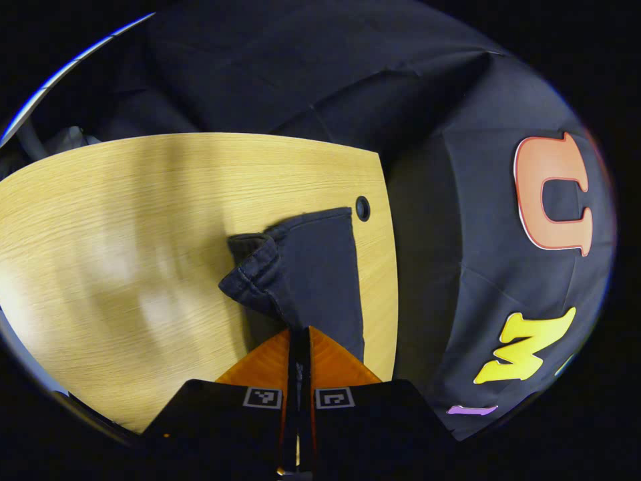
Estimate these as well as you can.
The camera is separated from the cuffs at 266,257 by 162 millimeters.
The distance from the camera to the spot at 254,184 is 228 millimeters.
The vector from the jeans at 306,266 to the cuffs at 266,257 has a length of 114 millimeters.
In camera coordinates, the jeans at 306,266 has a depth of 271 millimeters.
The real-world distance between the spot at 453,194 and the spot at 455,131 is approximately 156 millimeters.
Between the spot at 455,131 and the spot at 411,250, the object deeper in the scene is the spot at 411,250.
